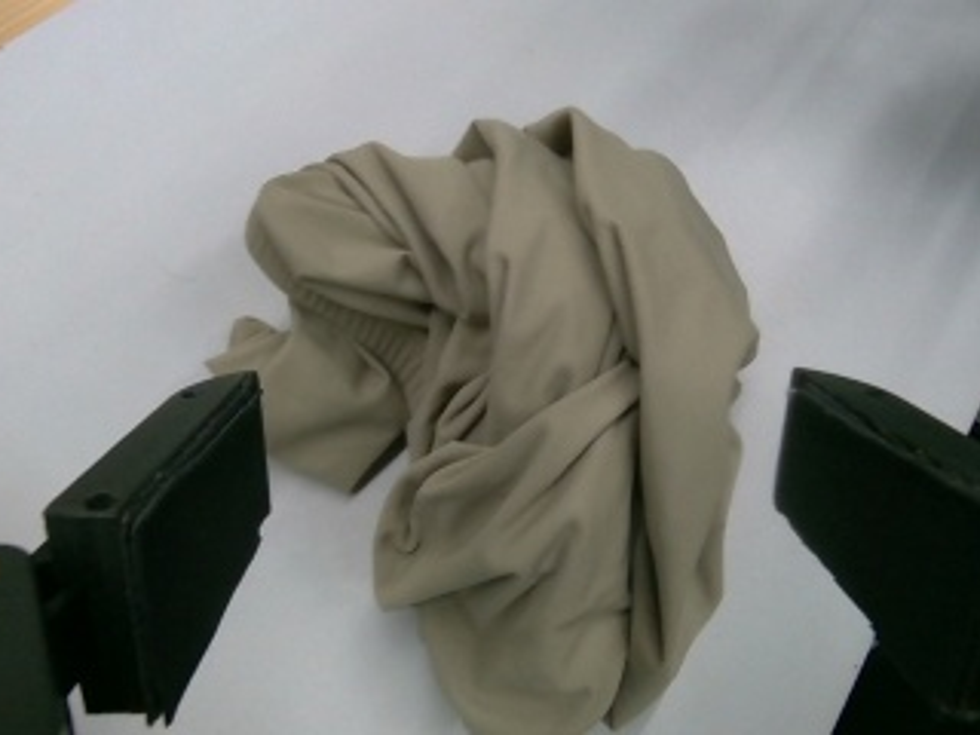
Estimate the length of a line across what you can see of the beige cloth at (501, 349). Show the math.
Real size ≈ 19.2 cm
Opposite edges: (359, 149), (699, 625)
Apparent size = sqrt((699 - 359)^2 + (625 - 149)^2) = 585 px
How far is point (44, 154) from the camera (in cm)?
32.9
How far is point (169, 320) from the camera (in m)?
0.292
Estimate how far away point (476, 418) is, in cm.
20.0
